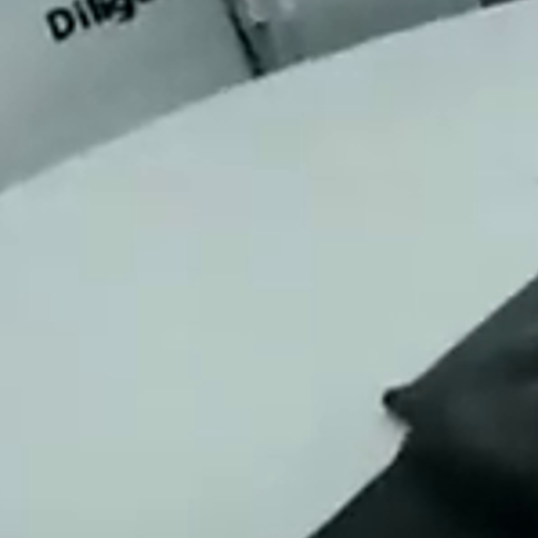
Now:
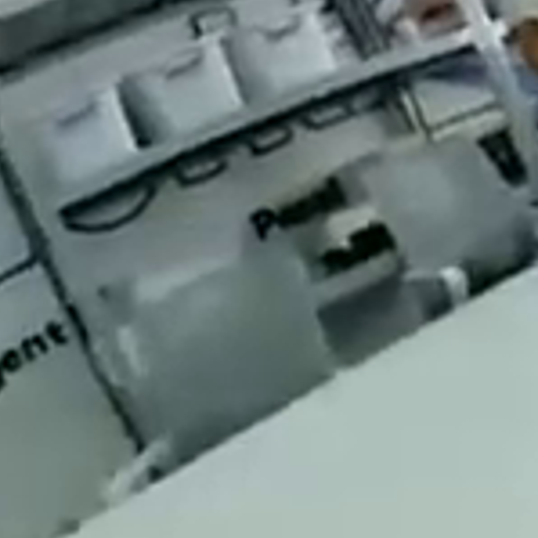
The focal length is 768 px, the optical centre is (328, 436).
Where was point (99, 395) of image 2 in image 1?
[231, 35]
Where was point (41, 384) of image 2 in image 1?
[172, 20]
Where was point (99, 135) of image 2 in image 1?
out of view
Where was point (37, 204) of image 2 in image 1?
out of view
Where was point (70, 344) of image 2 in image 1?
out of view
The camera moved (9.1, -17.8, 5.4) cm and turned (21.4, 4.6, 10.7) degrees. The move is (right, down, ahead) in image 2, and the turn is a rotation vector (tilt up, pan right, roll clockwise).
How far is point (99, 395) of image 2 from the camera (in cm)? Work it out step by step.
In image 1: (231, 35)
Lens distortion: too large to triangulate
Estimated depth ≈ 251.2 cm
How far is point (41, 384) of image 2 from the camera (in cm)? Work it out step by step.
In image 1: (172, 20)
Lens distortion: too large to triangulate
Estimated depth ≈ 243.3 cm
